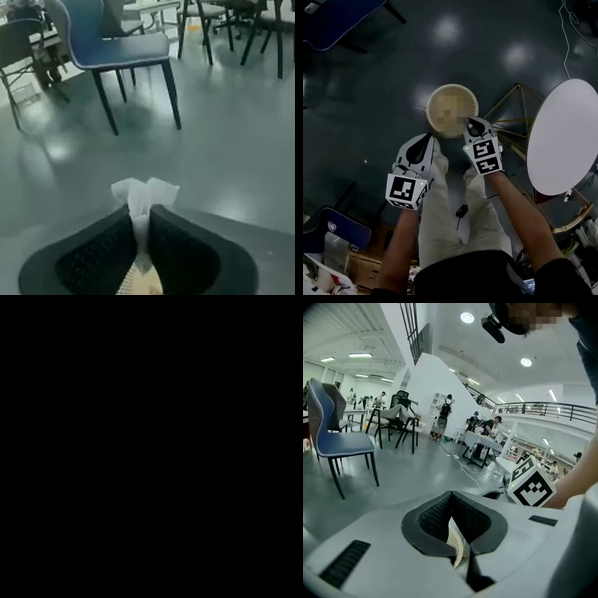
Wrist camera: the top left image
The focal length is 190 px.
Any idea how far the spot at (x=226, y=123) is from the spot at (x=251, y=128)? Answer in millimeters. -> About 137 millimeters.
Camera-to-spot at (x=226, y=123) range? Answer in millimeters. -> That's 989 millimeters.
Find the depth of the spot at (x=115, y=11). Answer in millimeters. -> Roughly 926 millimeters from the viewpoint.
Please report the distance between the lens and the spot at (x=251, y=128). Answer in millimeters. -> The spot at (x=251, y=128) sits about 938 millimeters away.
How far would I have to move to get from the spot at (x=291, y=188) to the spot at (x=93, y=151) in a straight line? Answer in millimeters. -> I get 963 millimeters.
Is the spot at (x=93, y=151) less than 700 millimeters away from where the picture was taken? -> nope
depth of the spot at (x=293, y=116)
Answer in millimeters. -> Maybe 945 millimeters.
So how far away from us is the spot at (x=42, y=95) in this picture? Answer in millimeters. -> I'd say 1543 millimeters.
